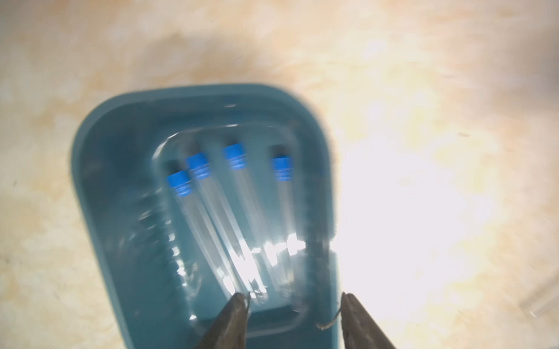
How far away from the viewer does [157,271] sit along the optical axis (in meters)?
0.179

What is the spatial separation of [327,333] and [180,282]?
146 millimetres

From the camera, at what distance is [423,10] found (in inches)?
6.89

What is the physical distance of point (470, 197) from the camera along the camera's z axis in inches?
8.16

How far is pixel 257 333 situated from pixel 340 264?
0.390ft

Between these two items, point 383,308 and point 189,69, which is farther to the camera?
point 383,308

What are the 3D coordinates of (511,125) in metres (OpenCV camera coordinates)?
(0.233, -0.046, 0.195)

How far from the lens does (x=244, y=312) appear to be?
0.283 ft

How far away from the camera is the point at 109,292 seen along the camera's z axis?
141mm

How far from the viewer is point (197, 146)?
0.604 ft

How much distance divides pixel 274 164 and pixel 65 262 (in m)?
0.222

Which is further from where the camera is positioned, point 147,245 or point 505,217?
point 505,217

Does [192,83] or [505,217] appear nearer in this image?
[192,83]

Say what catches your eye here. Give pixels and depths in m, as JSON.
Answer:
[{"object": "teal tub", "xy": [102, 181], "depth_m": 0.139}]

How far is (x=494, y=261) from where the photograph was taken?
22.3cm

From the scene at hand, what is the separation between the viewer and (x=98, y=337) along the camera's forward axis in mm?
217

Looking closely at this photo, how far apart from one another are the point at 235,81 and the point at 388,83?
0.137m

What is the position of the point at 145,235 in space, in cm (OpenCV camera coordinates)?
(-11.1, 4.9, 17.1)
